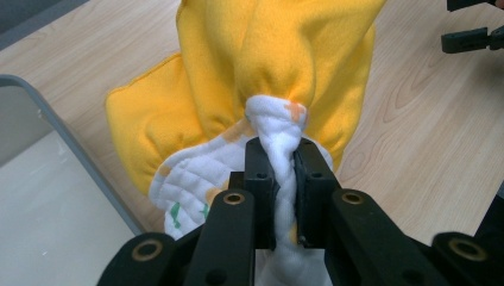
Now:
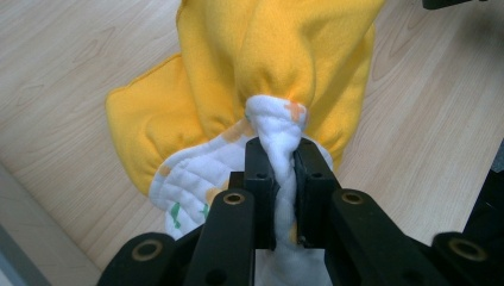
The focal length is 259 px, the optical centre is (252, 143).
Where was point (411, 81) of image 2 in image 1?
[430, 111]
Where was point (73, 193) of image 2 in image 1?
hidden
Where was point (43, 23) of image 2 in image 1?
[125, 41]
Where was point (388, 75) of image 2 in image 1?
[409, 104]
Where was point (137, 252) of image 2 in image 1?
on the gripper
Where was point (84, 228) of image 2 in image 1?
[150, 206]
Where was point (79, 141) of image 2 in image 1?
hidden
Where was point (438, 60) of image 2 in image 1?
[454, 95]
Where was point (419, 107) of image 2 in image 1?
[435, 133]
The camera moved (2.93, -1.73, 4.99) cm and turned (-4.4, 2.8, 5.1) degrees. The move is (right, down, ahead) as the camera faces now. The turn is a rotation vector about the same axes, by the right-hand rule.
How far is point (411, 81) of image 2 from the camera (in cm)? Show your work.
Same point in image 1: (430, 111)
Lens distortion: small
Without the rotation = (430, 111) rotated by (4.4, -2.8, -5.1) degrees = (410, 77)
Parallax in y = 77 - 81 = -4 px, too small to triangulate
Estimated depth ≈ 27.3 cm
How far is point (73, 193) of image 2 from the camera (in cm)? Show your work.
Same point in image 1: hidden, so can't triangulate
Estimated depth ≈ 23.1 cm
